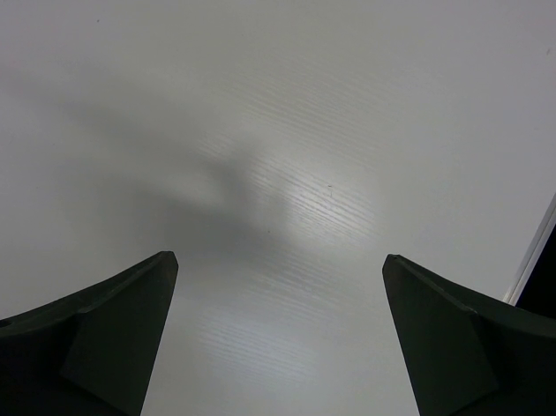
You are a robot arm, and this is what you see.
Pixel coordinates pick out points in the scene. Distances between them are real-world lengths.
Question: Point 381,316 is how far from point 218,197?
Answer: Roughly 17.9 centimetres.

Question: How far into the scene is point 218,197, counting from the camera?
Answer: Roughly 28.1 centimetres.

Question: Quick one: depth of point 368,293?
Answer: Roughly 30.6 centimetres.

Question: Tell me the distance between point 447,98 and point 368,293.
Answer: Roughly 18.3 centimetres.

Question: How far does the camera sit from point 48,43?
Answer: Roughly 25.6 centimetres.

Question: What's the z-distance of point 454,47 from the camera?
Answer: Roughly 29.1 centimetres.

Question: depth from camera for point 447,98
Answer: Roughly 29.5 centimetres.

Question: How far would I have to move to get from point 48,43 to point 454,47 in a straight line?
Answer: Roughly 31.9 centimetres.

